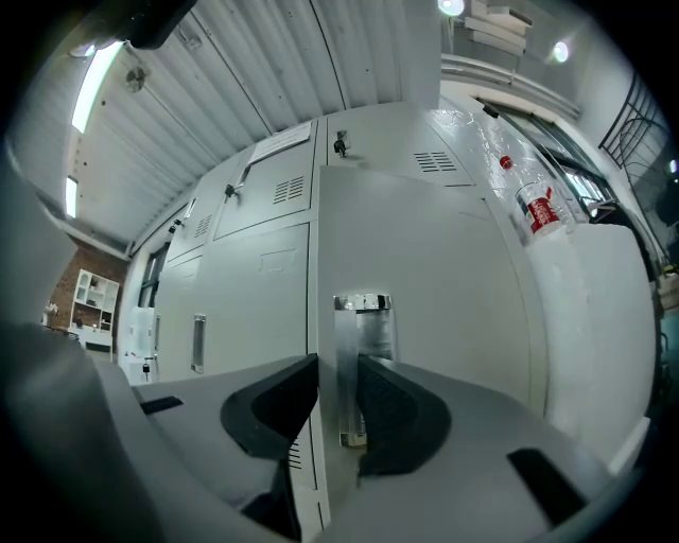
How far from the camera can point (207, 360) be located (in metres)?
0.221

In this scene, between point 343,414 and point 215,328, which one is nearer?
point 343,414

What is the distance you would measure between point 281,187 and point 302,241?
16.6 centimetres

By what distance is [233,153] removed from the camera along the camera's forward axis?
4.258ft

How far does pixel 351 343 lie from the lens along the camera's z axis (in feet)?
0.360

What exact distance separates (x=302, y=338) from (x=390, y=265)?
142 mm

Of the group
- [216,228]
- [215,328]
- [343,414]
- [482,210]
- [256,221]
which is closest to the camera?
[343,414]

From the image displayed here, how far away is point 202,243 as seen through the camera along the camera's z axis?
13.14 inches

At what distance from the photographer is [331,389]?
100 millimetres

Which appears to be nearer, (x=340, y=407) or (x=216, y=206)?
(x=340, y=407)

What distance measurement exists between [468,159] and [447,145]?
5.6 cm

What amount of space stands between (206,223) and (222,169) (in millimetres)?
306

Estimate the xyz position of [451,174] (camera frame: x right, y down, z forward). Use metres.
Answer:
(0.194, -0.174, 0.219)

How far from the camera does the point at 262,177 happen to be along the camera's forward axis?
1.140ft

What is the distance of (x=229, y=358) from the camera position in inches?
8.29

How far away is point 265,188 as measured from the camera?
0.325m

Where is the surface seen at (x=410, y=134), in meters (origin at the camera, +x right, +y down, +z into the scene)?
(0.159, -0.318, 0.276)

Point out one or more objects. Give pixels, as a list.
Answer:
- door (446,265)
